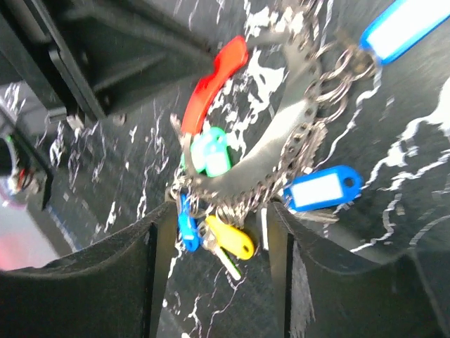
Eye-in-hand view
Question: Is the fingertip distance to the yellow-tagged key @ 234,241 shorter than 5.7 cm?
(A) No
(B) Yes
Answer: A

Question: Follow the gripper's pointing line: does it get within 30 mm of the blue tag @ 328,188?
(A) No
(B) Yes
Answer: A

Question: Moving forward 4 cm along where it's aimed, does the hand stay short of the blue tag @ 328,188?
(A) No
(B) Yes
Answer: A

